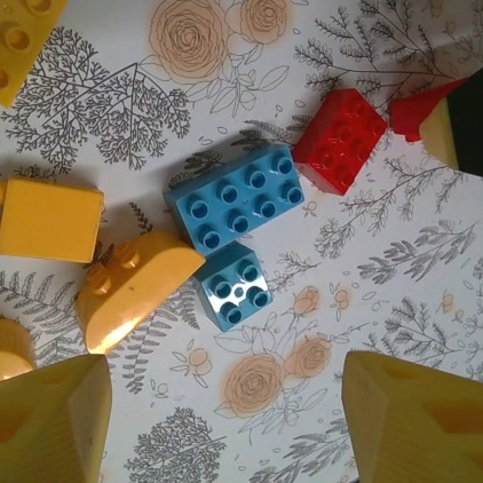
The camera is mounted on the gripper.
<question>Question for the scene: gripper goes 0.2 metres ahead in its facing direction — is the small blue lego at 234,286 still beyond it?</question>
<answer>nope</answer>
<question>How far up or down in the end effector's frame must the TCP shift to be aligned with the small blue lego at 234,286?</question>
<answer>0.060 metres down</answer>
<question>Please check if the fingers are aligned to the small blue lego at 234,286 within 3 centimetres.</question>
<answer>nope</answer>
